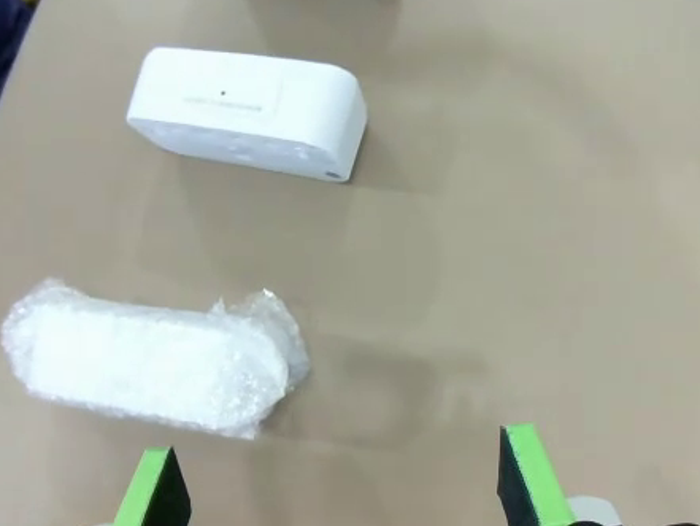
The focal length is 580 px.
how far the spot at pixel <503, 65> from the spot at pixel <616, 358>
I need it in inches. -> 7.8 in
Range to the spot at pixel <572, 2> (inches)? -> 14.2 in
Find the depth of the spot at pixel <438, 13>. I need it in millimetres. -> 374 mm
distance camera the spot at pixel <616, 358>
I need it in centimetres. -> 31.3 cm
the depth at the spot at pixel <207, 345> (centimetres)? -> 27.0 cm
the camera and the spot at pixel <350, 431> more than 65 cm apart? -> nope
